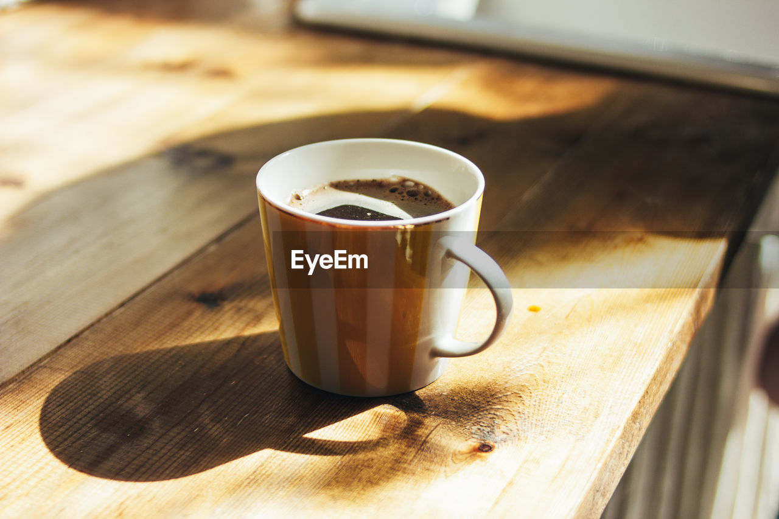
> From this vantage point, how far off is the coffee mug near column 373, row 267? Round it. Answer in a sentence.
It's 0.40 meters away.
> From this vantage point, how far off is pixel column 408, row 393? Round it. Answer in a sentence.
It's 0.44 meters away.
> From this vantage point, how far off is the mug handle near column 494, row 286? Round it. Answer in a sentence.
It's 0.40 meters away.
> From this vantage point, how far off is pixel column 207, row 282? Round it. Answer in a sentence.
It's 0.51 meters away.
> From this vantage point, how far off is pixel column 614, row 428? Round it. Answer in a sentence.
It's 0.42 meters away.
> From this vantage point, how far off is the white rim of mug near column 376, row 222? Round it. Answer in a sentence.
It's 0.39 meters away.
